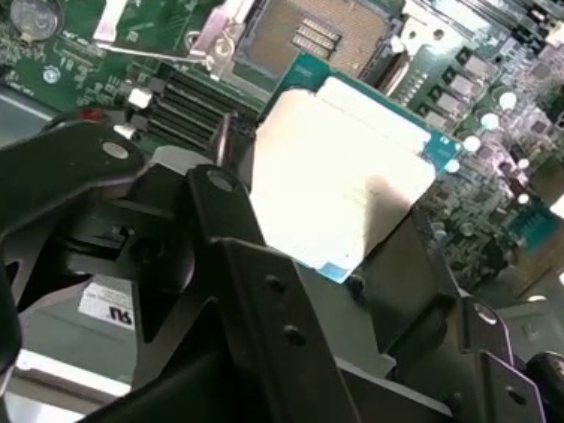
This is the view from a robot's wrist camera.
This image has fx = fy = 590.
point (358,241) distance from viewpoint: 15.7 centimeters
point (184,190) depth estimate: 11.0 centimeters
camera depth of point (356,133): 14.2 centimeters
point (130,118) vs point (241,325) farther: Point (130,118)
